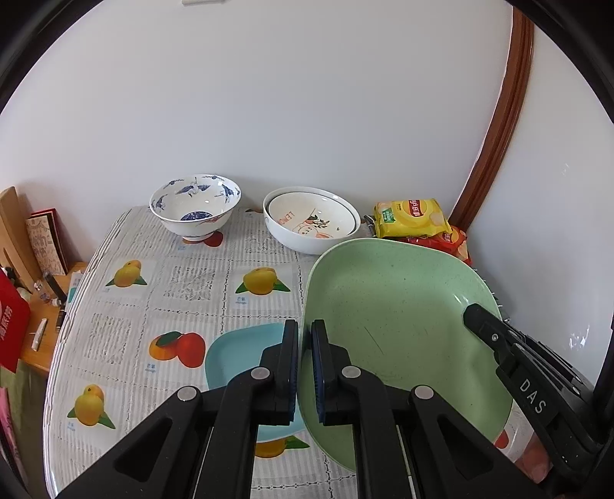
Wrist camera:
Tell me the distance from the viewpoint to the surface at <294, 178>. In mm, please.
527
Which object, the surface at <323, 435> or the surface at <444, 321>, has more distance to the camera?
surface at <444, 321>
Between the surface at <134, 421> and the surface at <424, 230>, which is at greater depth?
surface at <424, 230>
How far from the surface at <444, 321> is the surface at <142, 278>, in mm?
427
